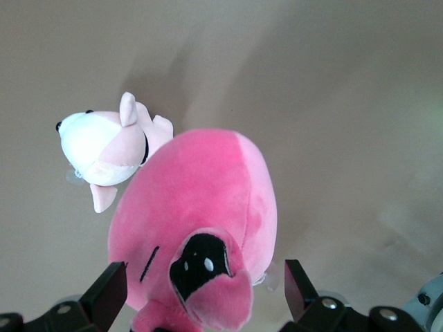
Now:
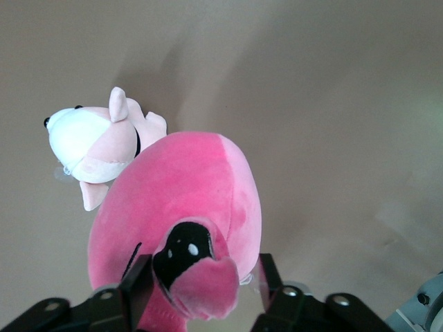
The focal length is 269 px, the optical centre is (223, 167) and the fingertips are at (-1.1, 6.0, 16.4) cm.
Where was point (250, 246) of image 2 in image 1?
[265, 250]
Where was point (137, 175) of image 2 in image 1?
[154, 178]
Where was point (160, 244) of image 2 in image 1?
[176, 252]
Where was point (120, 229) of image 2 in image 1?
[139, 232]
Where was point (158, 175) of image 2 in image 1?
[175, 179]
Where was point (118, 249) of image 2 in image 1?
[137, 250]
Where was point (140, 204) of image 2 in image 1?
[158, 208]
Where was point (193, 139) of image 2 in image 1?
[210, 140]
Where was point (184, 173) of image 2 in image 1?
[201, 178]
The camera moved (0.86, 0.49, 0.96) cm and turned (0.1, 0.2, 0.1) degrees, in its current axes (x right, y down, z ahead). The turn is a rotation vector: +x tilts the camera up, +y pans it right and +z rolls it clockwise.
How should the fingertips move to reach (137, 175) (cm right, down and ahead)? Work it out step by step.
In image 1: (154, 178)
Lens distortion: small
Without the rotation = (154, 178) rotated by (-0.1, -0.2, -0.1) degrees = (153, 179)
Parallax in x = 153 − 137 = 16 px
Pixels from centre = 153 − 223 = -70 px
Depth = (focal length × move right − pixels from centre × move ahead) / parallax = (269 × 0.86 − (-70) × 0.96) / 16 = (231.34 − (-67.2)) / 16 = 298.54 / 16 = 18.7 cm
Right of the camera = (x − centre x) × depth / focal length = (137 − 223) × 18.7 / 269 = -6.0 cm
Down from the camera = (y − centre y) × depth / focal length = (175 − 167) × 18.7 / 269 = 0.6 cm
From the fingertips = (right, down, depth) − fingertips = (-6.0, 0.6, 18.7) − (-1.1, 6.0, 16.4) = (-4.9, -5.4, 2.3) cm
Would the fingertips close on that exact spot? no
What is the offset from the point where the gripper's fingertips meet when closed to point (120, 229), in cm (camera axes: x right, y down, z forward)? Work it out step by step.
In image 1: (139, 232)
Lens distortion: small
Without the rotation = (139, 232) rotated by (-0.1, -0.2, -0.1) degrees = (138, 233)
Parallax in x = 138 − 120 = 18 px
Pixels from centre = 138 − 223 = -85 px
Depth = (focal length × move right − pixels from centre × move ahead) / parallax = (269 × 0.86 − (-85) × 0.96) / 18 = (231.34 − (-81.6)) / 18 = 312.94 / 18 = 17.4 cm
Right of the camera = (x − centre x) × depth / focal length = (120 − 223) × 17.4 / 269 = -6.7 cm
Down from the camera = (y − centre y) × depth / focal length = (229 − 167) × 17.4 / 269 = 4.0 cm
From the fingertips = (right, down, depth) − fingertips = (-6.7, 4.0, 17.4) − (-1.1, 6.0, 16.4) = (-5.6, -2.0, 1.0) cm
Would the fingertips close on that exact spot? no
